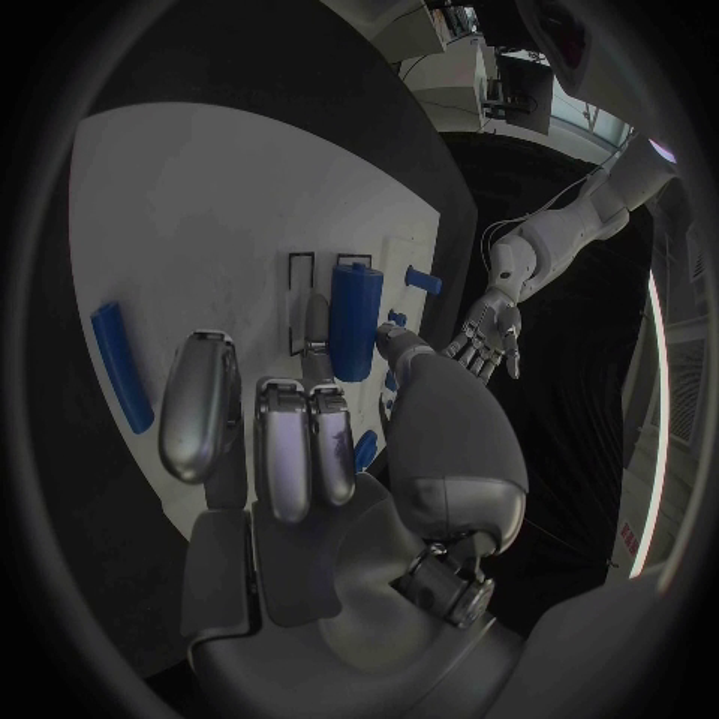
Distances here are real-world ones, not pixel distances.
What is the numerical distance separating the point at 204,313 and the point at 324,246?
8.8cm

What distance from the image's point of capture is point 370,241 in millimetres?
173

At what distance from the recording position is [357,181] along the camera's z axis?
13.9cm

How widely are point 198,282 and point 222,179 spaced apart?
0.04m

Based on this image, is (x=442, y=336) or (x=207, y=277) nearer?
(x=207, y=277)

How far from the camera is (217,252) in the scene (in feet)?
0.28

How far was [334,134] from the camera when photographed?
110 mm

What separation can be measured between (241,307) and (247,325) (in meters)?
0.01

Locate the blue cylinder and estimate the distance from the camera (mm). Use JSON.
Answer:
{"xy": [354, 318], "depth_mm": 127}

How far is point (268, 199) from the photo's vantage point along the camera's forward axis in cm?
9.6

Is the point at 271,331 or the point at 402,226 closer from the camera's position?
the point at 271,331

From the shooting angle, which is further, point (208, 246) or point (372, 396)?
point (372, 396)

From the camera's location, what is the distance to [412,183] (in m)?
0.20

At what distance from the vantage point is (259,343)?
12.3 cm

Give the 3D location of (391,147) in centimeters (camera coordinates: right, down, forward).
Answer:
(3.7, -16.7, 15.6)

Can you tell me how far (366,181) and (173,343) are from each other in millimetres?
168

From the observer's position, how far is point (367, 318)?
0.13m

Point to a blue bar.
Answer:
(120, 364)

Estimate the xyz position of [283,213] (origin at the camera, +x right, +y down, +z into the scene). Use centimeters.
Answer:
(-4.3, -7.1, 10.6)
